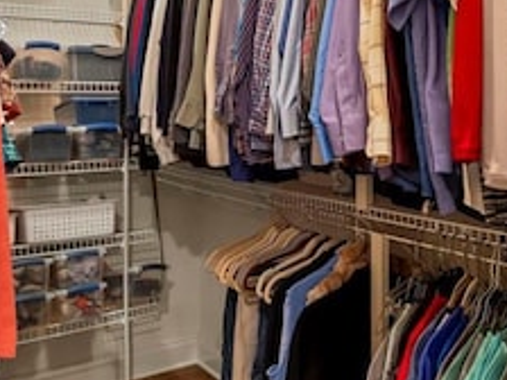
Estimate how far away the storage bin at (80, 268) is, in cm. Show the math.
Edge pixels: (52, 267), (102, 267)
Real span ≈ 20.7 cm
Span in pixels = 102 - 52 = 50 px
Focal length ≈ 620 px
Distance = focal length × real span / span in pixels = 620 × 20.7 / 50 = 256.7 cm
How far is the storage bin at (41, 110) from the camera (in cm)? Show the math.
Edge pixels: (18, 103), (61, 103)
Real span ≈ 18.0 cm
Span in pixels = 61 - 18 = 43 px
Distance = focal length × real span / span in pixels = 620 × 18.0 / 43 = 259.5 cm
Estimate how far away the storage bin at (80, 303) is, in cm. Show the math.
Edge pixels: (50, 310), (104, 296)
Real span ≈ 22.8 cm
Span in pixels = √((104 - 50)² + (310 - 296)²) = 56 px
Distance = focal length × real span / span in pixels = 620 × 22.8 / 56 = 252.4 cm
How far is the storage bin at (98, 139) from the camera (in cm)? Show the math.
Edge pixels: (74, 141), (122, 141)
Real span ≈ 20.9 cm
Span in pixels = 122 - 74 = 48 px
Distance = focal length × real span / span in pixels = 620 × 20.9 / 48 = 270.0 cm
